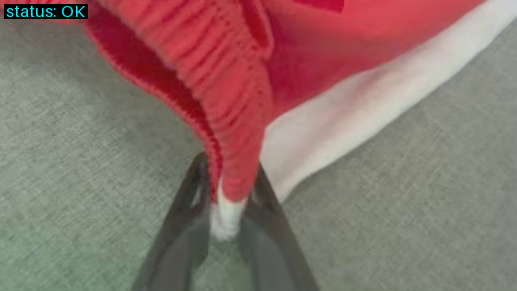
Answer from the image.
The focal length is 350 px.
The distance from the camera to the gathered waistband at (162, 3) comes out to 64 millimeters.
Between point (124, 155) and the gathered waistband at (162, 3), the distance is 59 millimeters.
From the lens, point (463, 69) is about 155 millimeters away.
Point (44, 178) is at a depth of 100 millimeters.
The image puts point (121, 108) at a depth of 117 millimeters.
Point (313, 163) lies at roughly 119 millimeters from the camera.
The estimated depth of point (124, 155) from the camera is 109 millimeters.
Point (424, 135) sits 134 millimeters from the camera.
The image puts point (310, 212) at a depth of 111 millimeters.
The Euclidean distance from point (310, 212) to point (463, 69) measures 99 millimeters.
